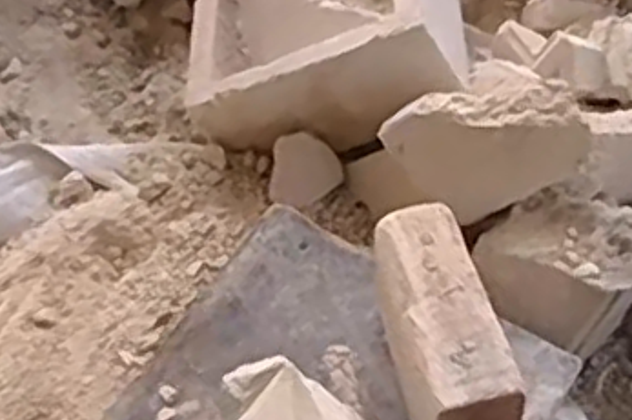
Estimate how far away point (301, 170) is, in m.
0.81
